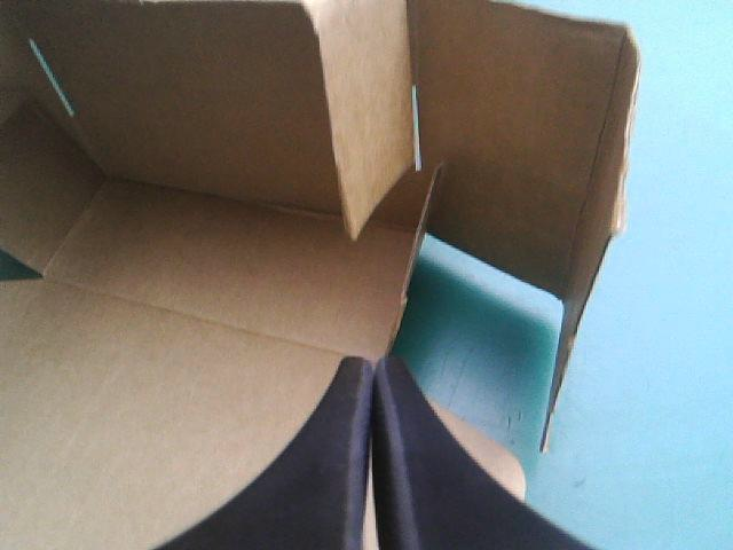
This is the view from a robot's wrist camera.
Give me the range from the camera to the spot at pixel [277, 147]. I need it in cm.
Approximately 35.1 centimeters.
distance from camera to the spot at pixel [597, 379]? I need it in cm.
Approximately 34.1 centimeters.
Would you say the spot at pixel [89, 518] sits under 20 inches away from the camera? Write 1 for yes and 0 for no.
1
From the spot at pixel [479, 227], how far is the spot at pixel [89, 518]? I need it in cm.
Approximately 28.3 centimeters.
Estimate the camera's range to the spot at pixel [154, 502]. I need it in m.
Approximately 0.324 meters.
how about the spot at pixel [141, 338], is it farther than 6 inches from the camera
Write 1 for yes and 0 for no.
1
